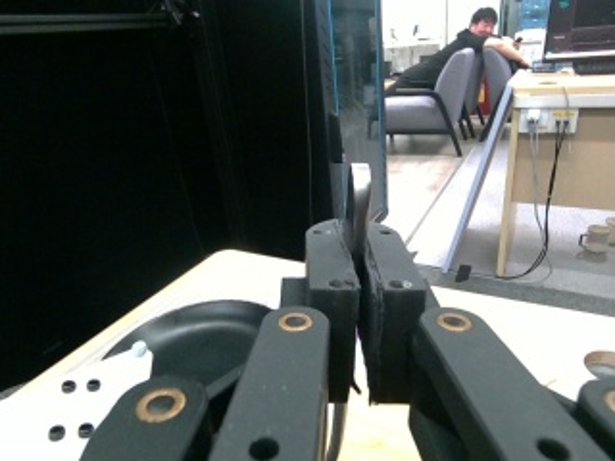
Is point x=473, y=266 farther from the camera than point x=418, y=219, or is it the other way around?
point x=418, y=219
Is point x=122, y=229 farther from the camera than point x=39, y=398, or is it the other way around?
point x=122, y=229
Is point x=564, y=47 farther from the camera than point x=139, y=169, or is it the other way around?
point x=564, y=47
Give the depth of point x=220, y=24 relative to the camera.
1.38 meters
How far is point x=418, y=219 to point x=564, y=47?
1.03 meters
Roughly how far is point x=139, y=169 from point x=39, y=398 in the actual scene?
1.32 meters
